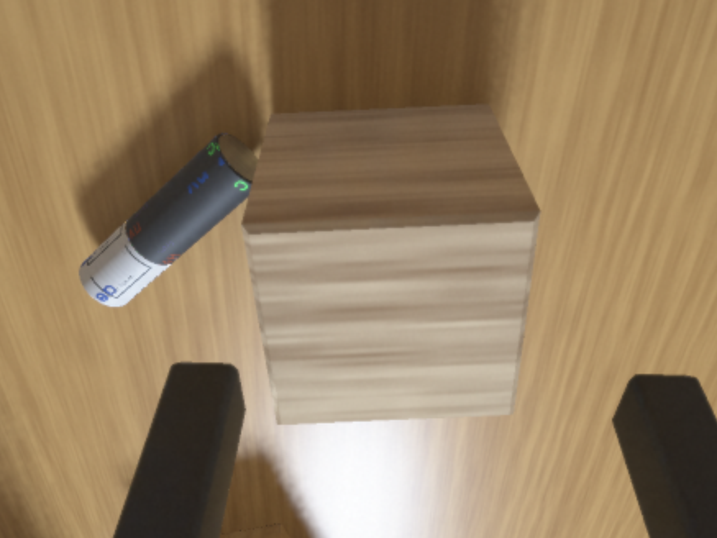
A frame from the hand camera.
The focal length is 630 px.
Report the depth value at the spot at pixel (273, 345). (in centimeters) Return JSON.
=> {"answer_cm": 11.5}
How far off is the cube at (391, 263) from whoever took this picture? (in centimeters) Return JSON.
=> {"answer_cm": 10.4}
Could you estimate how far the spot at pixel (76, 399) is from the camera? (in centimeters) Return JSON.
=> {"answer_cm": 19.1}
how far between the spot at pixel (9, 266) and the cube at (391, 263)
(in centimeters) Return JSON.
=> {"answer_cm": 11.1}
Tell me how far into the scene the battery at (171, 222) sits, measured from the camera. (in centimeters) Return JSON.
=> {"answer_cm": 13.9}
